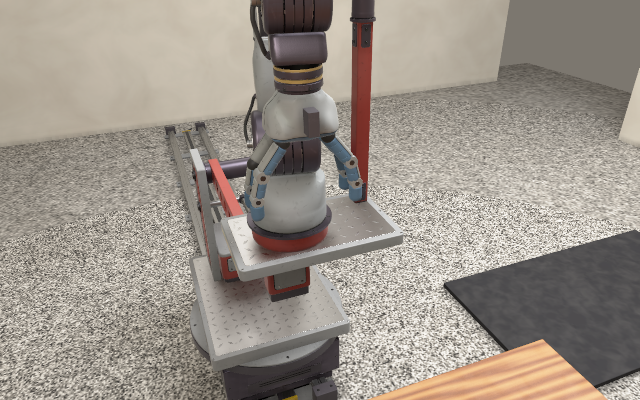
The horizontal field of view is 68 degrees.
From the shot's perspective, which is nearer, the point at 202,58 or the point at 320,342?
the point at 320,342

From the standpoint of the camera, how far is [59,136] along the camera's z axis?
3459mm

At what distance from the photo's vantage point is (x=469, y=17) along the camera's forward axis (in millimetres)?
4222

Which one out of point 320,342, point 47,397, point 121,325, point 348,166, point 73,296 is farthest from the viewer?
point 73,296

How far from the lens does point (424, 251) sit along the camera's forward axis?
2152 millimetres

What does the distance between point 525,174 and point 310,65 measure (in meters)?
2.586

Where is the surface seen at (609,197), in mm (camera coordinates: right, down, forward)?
(1557, -13, 2560)

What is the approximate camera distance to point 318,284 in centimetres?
151.9

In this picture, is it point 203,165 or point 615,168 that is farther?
point 615,168

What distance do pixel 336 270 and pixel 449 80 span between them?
9.886 ft

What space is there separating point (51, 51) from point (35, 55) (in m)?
0.103

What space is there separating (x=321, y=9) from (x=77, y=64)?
333.5 cm

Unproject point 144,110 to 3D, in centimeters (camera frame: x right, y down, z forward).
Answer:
(-132.4, -67.5, 359.0)

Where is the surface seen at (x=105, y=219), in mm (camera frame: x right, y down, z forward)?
(-1106, 101, 2453)

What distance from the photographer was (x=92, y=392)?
1509 mm

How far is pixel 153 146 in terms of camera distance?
331.8 centimetres

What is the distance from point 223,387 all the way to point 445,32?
368.0 centimetres

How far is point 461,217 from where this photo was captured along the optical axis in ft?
7.893

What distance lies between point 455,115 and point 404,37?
86.2 cm

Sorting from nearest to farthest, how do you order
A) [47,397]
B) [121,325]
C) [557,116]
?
[47,397] < [121,325] < [557,116]

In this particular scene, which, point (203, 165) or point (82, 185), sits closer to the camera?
point (203, 165)

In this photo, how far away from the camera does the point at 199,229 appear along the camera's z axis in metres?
2.285

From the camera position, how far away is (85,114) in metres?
3.455
